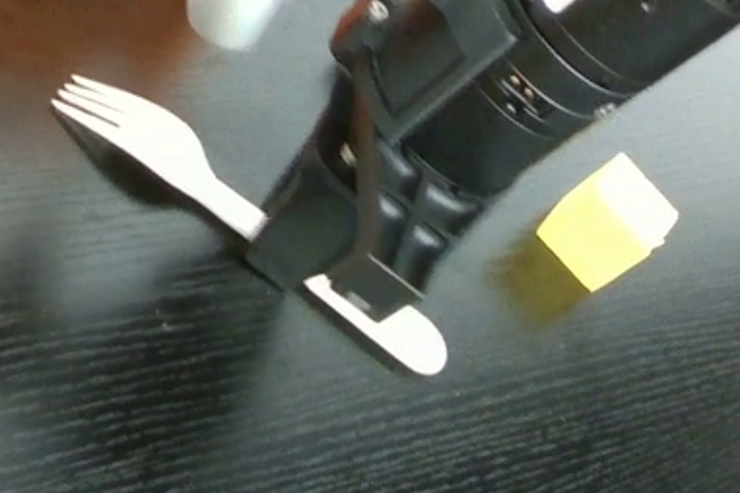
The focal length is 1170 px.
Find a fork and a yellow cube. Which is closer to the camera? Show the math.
Fork: pixel (129, 121), depth ≈ 41.7 cm
Yellow cube: pixel (612, 218), depth ≈ 48.2 cm
Depths: 41.7 < 48.2
Closer to the camera: fork
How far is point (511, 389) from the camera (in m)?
0.451
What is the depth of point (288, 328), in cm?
40.9
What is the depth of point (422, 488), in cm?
40.3
